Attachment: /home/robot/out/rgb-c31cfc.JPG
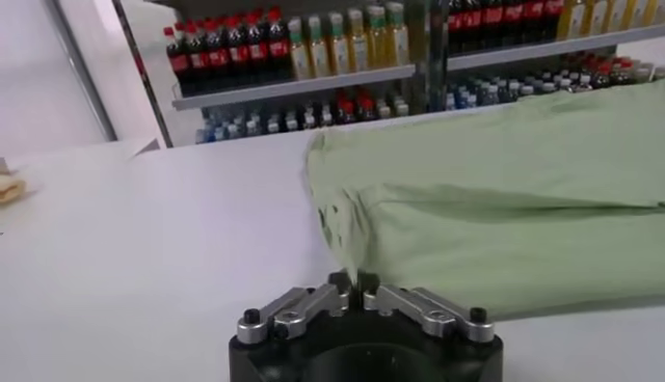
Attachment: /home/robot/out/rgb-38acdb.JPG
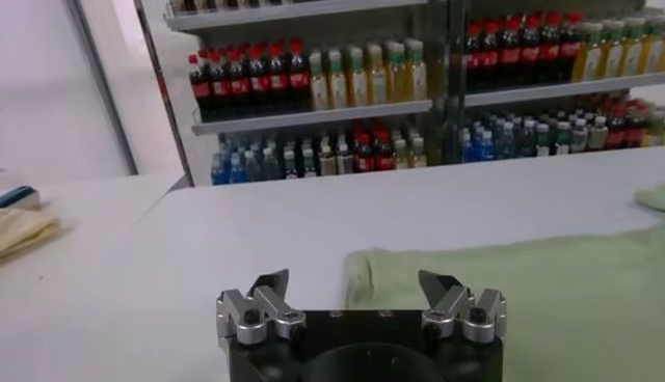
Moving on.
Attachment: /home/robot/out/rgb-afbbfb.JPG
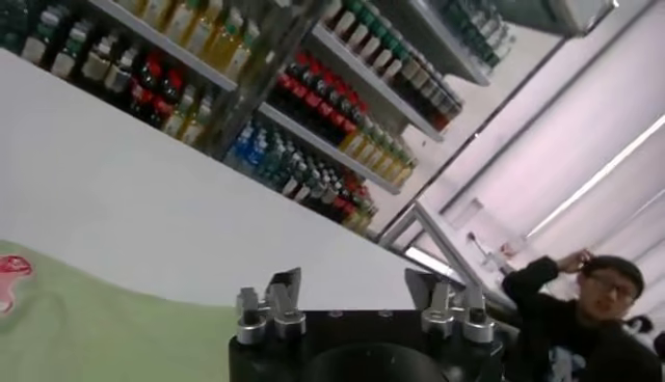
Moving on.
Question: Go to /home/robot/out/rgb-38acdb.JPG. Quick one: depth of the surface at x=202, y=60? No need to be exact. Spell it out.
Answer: one hundred twenty-three centimetres

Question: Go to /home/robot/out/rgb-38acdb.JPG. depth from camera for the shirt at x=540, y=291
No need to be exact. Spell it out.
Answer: twenty-seven centimetres

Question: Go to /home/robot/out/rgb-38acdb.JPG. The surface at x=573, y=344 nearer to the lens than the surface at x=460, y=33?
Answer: yes

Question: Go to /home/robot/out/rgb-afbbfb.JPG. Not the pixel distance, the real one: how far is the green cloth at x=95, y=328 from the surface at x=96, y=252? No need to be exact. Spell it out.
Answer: seven centimetres

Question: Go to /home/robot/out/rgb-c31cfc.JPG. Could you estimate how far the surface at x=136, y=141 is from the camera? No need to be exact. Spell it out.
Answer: fifty-eight centimetres

